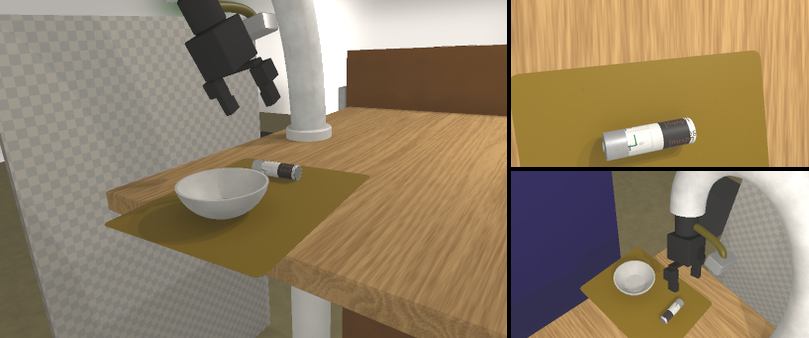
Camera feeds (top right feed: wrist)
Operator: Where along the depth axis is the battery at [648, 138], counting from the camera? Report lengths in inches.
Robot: 6.9
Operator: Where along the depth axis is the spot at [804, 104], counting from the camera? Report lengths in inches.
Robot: 9.9
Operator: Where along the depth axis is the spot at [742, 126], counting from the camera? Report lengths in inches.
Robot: 8.9
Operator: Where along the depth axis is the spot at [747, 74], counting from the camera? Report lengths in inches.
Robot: 9.0
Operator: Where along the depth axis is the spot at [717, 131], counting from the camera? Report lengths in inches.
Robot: 8.6
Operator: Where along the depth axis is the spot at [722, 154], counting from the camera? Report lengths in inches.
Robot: 8.7
